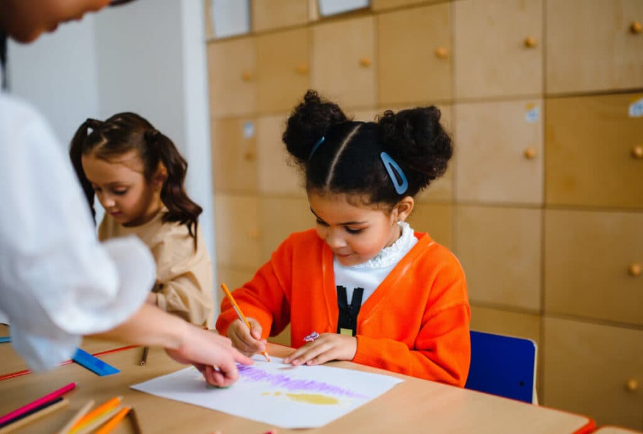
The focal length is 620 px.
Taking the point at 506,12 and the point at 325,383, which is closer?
the point at 325,383

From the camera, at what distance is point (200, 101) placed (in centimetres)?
328

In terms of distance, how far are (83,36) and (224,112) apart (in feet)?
3.26

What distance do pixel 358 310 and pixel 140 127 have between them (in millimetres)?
912

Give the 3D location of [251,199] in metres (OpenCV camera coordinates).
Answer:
(-0.35, -0.09, 3.12)

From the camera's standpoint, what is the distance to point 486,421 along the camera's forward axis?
79 centimetres

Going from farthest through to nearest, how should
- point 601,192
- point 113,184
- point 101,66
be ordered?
point 101,66, point 601,192, point 113,184

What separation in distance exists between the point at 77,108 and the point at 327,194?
2642mm

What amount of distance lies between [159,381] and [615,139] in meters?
1.68

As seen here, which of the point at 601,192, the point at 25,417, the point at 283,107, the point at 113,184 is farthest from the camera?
the point at 283,107

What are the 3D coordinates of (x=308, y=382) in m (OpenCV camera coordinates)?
(-0.02, 0.26, 0.96)

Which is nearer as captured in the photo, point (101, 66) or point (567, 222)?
point (567, 222)

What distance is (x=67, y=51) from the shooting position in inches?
134

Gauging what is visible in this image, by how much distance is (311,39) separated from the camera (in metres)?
2.81

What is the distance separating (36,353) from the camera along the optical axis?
75cm

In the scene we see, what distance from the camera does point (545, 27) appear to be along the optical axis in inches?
83.9

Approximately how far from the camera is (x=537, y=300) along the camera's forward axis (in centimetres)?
224

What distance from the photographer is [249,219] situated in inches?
124

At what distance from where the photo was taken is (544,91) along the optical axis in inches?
84.8

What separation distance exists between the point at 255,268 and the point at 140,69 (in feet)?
4.18

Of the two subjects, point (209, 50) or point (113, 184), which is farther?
point (209, 50)

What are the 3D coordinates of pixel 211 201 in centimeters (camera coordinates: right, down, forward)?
(-59, -9, 331)

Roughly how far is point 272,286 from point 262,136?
1.70 metres
